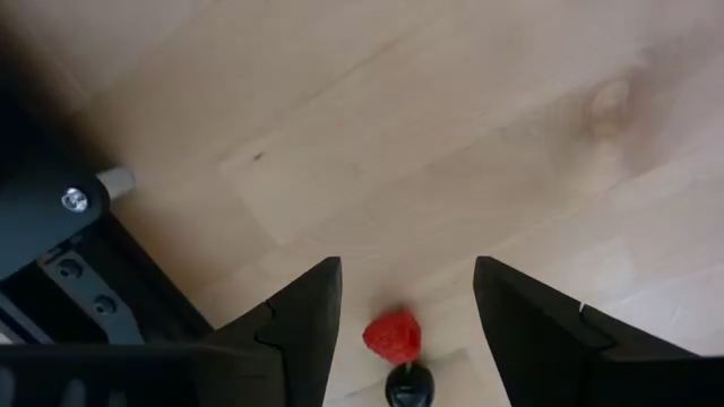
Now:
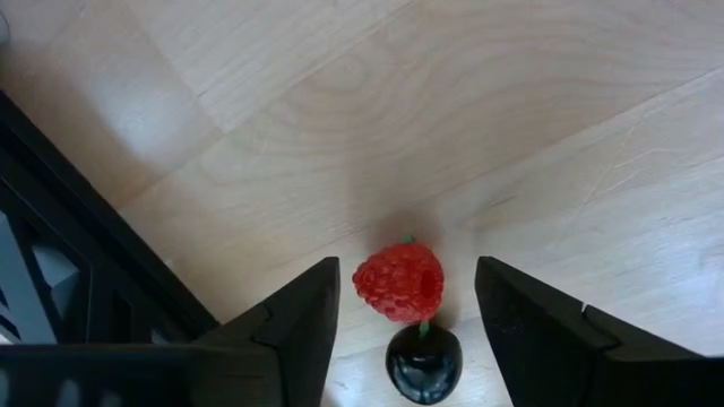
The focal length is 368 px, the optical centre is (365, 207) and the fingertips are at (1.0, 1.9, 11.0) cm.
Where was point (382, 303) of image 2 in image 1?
[383, 351]
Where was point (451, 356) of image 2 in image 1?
[428, 385]
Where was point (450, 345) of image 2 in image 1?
[426, 377]
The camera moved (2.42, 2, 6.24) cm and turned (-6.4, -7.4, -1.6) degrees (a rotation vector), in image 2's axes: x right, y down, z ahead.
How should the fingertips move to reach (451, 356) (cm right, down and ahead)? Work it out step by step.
Match in image 1: (428, 385)
Lens distortion: small
With the camera's turn undone = (428, 385) rotated by (6.4, 7.4, 1.6) degrees = (470, 343)
Disparity in x = 470 − 451 = 19 px
Pixels from centre = 470 − 365 = 105 px
Depth = (focal length × move right − pixels from centre × move ahead) ÷ disparity = (368 × 2.42 − 105 × 6.24) ÷ 19 = (890.56 − 655.2) ÷ 19 = 235.36 ÷ 19 = 12.4 cm
Right of the camera = (x − centre x) × depth ÷ focal length = (451 − 365) × 12.4 ÷ 368 = 2.9 cm
Down from the camera = (y − centre y) × depth ÷ focal length = (356 − 207) × 12.4 ÷ 368 = 5.0 cm
Offset = (right, down, depth) − fingertips = (2.9, 5.0, 12.4) − (1.0, 1.9, 11.0) = (1.9, 3.1, 1.4) cm
Is that point where the fingertips would close? no
